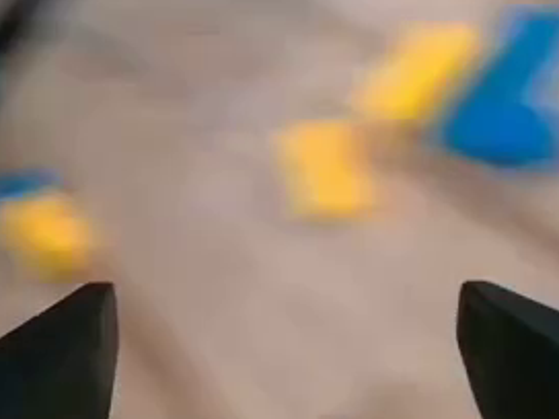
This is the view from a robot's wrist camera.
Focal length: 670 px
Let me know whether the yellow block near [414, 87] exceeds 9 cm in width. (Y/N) N
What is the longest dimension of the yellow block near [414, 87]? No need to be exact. roughly 7 cm
